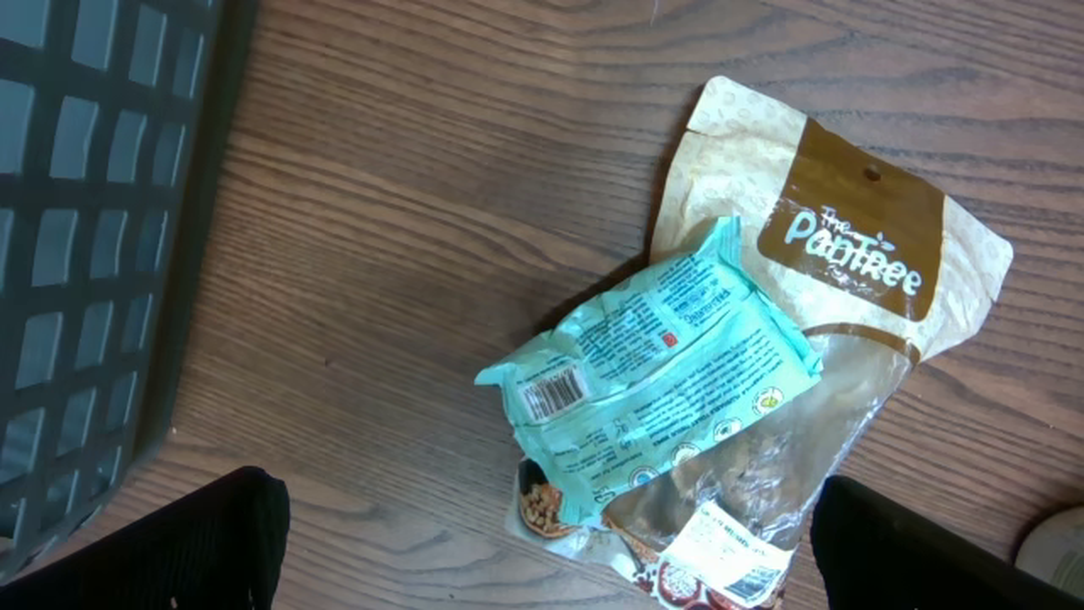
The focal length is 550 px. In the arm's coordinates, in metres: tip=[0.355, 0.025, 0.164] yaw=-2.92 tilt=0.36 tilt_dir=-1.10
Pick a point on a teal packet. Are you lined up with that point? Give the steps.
Teal packet: pixel (674, 358)
Going straight down, the gripper lands at: (571, 354)
Gap right in the image ≈ 0.041 m
Gap up in the image ≈ 0.001 m
Image right, in the arm's axes = (cos(yaw), sin(yaw)) = (cos(-2.92), sin(-2.92)) = (-0.976, -0.220)
Image up, in the arm's axes = (-sin(yaw), cos(yaw)) = (0.220, -0.976)
Move = gap right × image right + gap up × image up = 0.041 × (-0.976, -0.220) + 0.001 × (0.220, -0.976) = (-0.040, -0.010) m
New position = tip + move = (0.355, 0.025) + (-0.040, -0.010) = (0.315, 0.015) m
Distance to move = √((-0.040)² + (-0.010)²) = 0.041 m
Lined up (within 0.02 m)? 0.041 ≥ 0.02, so no
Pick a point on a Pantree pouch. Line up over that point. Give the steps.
Pantree pouch: pixel (878, 265)
Going straight down, the gripper lands at: (571, 354)
Gap right in the image ≈ 0.117 m
Gap up in the image ≈ 0.039 m
Image right, in the arm's axes = (cos(yaw), sin(yaw)) = (cos(-2.92), sin(-2.92)) = (-0.976, -0.220)
Image up, in the arm's axes = (-sin(yaw), cos(yaw)) = (0.220, -0.976)
Move = gap right × image right + gap up × image up = 0.117 × (-0.976, -0.220) + 0.039 × (0.220, -0.976) = (-0.106, -0.064) m
New position = tip + move = (0.355, 0.025) + (-0.106, -0.064) = (0.249, -0.039) m
Distance to move = √((-0.106)² + (-0.064)²) = 0.124 m
Lined up already (within 0.02 m)? 0.124 ≥ 0.02, so no
